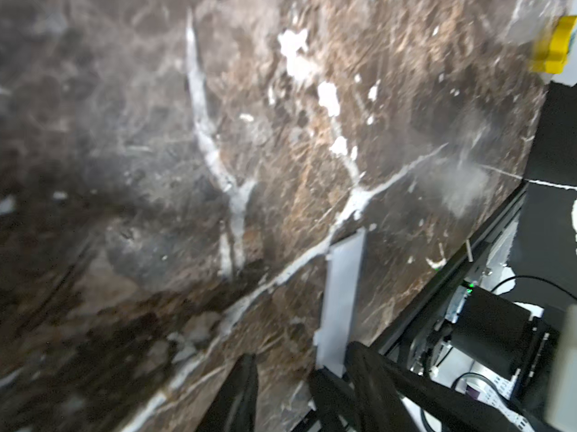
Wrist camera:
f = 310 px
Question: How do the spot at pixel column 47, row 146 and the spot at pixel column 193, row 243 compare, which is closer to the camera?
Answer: the spot at pixel column 47, row 146

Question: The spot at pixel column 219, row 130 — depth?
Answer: roughly 8.4 centimeters

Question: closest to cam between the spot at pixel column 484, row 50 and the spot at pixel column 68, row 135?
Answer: the spot at pixel column 68, row 135

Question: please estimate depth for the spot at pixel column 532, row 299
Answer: roughly 55.0 centimeters

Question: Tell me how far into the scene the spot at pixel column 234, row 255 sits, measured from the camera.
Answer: roughly 10.3 centimeters

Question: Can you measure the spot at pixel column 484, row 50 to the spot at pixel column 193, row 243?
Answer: roughly 22.1 centimeters

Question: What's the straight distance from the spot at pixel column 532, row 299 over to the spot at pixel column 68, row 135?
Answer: roughly 70.7 centimeters

